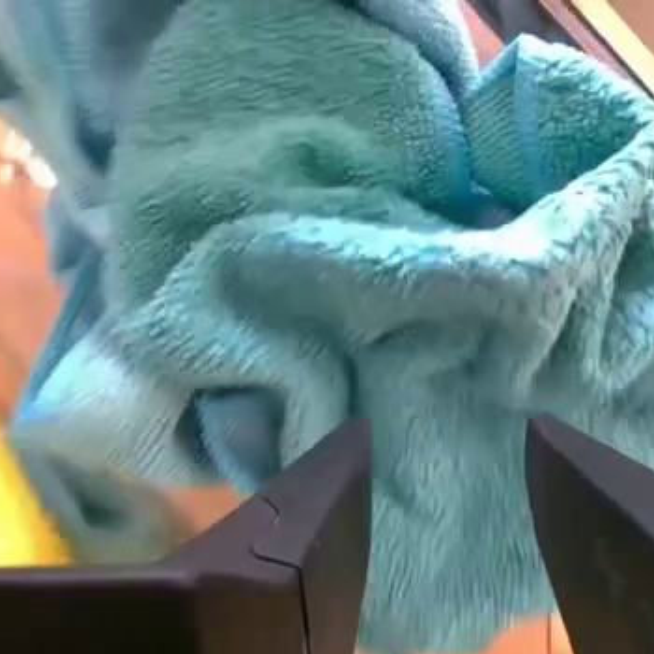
| L/R of the teal towel located at (x=341, y=245) w.r.t. gripper | Left. |
| gripper advance to level with the teal towel located at (x=341, y=245) | 25 mm. |
